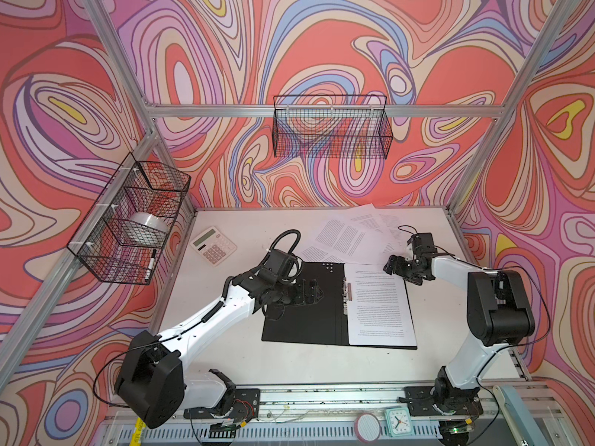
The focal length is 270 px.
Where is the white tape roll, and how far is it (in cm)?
(148, 222), 75.0 cm
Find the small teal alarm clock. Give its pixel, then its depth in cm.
(399, 421), 70.5 cm
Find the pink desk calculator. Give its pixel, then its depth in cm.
(212, 243), 107.9 cm
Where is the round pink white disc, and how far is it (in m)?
(368, 427), 0.679 m
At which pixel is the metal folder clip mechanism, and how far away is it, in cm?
(347, 286), 96.8 cm
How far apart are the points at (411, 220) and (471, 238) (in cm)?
25.2
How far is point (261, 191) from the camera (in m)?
1.209
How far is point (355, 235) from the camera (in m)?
1.142
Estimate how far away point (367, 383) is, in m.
0.806
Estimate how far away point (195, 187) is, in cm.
117.3
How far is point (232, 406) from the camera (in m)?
0.737
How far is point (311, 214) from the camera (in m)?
1.269
